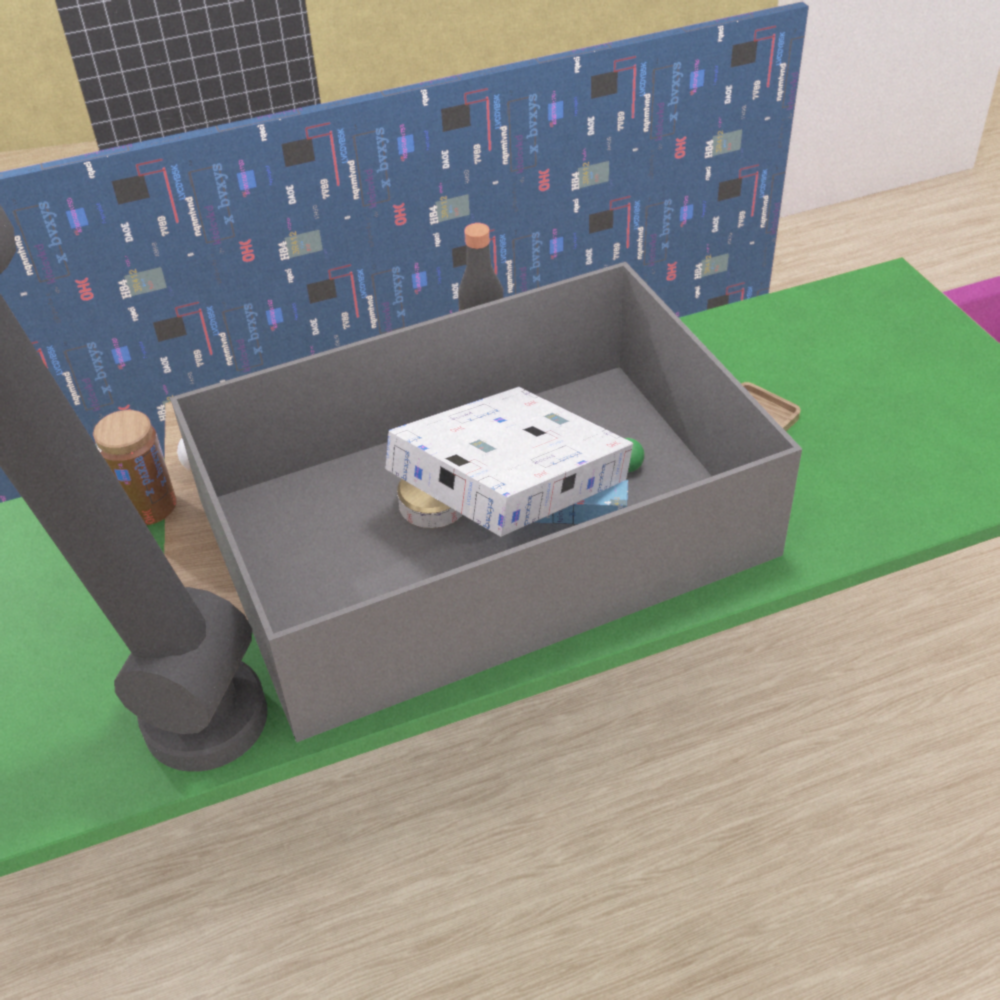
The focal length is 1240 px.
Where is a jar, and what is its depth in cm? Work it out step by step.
Position in the image: (137, 463)
Edges: (111, 414), (171, 511)
Size in pixels = √((171 − 111)² + (511 − 414)²) = 114 px
Actual size ≈ 14.2 cm
Distance = focal length × actual size ÷ size in pixels = 1240 × 14.2 ÷ 114 = 154.5 cm
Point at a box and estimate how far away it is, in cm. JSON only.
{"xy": [508, 459], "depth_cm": 139.5}
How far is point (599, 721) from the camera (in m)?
2.384
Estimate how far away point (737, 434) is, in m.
1.450
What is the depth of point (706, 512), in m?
1.337
